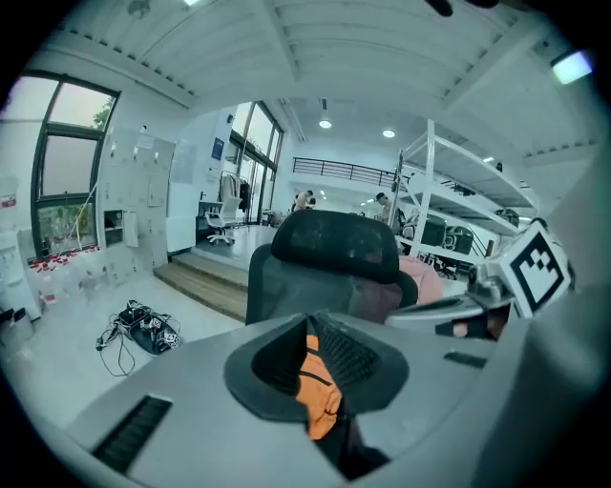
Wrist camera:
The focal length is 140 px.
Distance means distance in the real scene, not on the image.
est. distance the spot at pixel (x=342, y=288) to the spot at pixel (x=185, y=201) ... 2.59 meters
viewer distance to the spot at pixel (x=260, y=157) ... 4.63 meters
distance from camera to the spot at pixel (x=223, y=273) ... 1.74 meters
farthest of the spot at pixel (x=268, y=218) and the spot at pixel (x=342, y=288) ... The spot at pixel (x=268, y=218)
